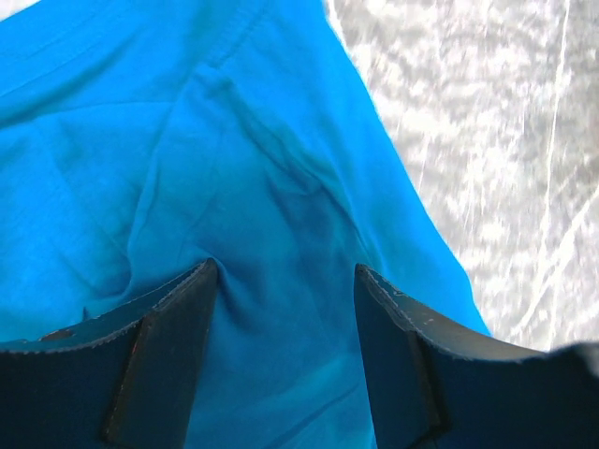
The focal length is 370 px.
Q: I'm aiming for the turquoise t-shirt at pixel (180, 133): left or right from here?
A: Left
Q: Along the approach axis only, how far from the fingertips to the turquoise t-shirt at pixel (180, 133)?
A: 41 millimetres
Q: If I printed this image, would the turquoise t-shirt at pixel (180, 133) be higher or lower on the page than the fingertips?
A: Higher
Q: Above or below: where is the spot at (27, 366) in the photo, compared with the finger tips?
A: Below
